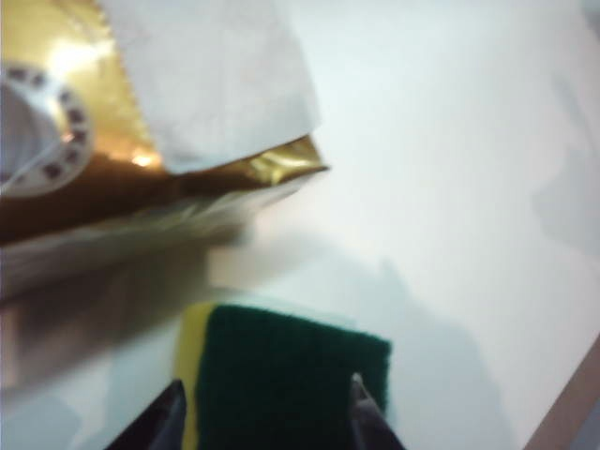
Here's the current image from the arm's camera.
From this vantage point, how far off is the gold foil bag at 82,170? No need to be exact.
approximately 8 centimeters
